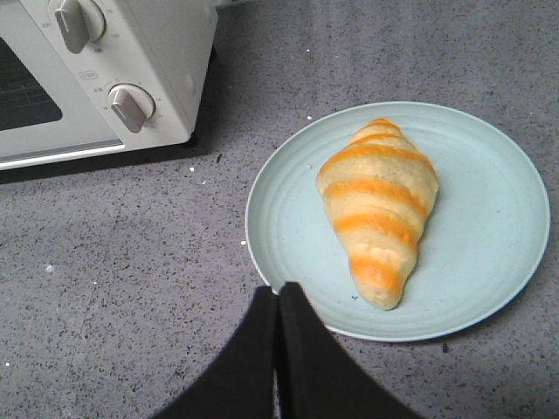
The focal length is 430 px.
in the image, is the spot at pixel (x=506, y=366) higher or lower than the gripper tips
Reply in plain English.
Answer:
The spot at pixel (x=506, y=366) is lower in the image.
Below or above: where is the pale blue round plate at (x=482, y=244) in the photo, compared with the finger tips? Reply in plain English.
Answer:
The pale blue round plate at (x=482, y=244) appears above the finger tips in the photo.
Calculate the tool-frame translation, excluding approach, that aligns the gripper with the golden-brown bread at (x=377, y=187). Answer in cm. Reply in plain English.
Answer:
Aligning the claw with the golden-brown bread at (x=377, y=187) in the end effector's frame takes 6.5 centimetres to the right and 2.0 centimetres down.
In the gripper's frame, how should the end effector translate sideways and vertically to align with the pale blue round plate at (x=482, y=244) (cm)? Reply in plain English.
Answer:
Aligning the claw with the pale blue round plate at (x=482, y=244) in gripper coordinates takes 13.5 centimetres to the right and 5.7 centimetres down.
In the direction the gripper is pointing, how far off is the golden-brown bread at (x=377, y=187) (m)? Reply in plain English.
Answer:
To be level with the golden-brown bread at (x=377, y=187), the gripper must still advance 0.168 metres.
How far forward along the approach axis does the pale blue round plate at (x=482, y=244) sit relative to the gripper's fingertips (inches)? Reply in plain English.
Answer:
Along the tool axis, the pale blue round plate at (x=482, y=244) sits beyond the tool tip by 6.2 inches.
